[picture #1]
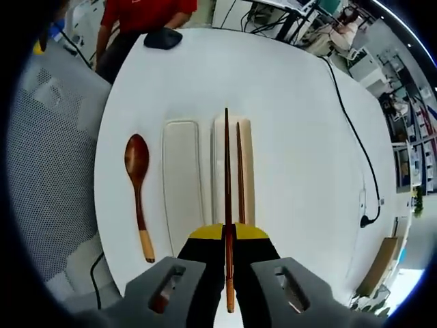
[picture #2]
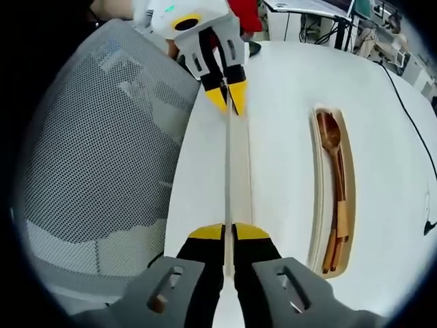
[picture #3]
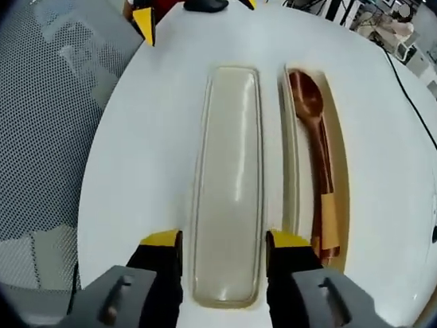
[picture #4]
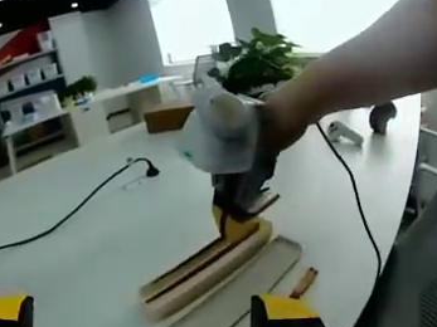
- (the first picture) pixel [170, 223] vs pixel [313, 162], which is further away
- pixel [313, 162]
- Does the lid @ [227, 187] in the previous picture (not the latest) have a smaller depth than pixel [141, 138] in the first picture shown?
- yes
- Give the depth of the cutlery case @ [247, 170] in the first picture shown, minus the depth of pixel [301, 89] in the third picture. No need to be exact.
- 2 inches
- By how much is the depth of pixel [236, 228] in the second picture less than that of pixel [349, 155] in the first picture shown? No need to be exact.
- 7 inches
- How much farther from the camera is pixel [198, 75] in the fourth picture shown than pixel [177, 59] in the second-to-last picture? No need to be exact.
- 123 inches
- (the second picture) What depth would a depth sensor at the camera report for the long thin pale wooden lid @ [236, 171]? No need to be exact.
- approximately 6 inches
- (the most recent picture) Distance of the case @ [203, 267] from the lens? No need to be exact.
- approximately 15 inches
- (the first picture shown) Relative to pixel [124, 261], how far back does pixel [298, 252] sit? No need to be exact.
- approximately 2 inches
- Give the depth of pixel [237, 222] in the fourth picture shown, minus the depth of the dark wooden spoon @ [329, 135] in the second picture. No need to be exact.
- 6 inches
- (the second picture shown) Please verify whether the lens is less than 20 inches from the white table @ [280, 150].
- yes
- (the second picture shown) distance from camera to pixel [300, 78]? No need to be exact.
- approximately 9 inches
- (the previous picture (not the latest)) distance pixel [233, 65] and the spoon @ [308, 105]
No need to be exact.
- approximately 4 inches
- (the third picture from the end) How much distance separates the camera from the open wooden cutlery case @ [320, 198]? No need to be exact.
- approximately 6 inches
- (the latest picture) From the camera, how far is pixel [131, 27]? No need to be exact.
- approximately 190 inches
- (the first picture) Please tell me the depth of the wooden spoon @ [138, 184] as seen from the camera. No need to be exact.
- approximately 7 inches
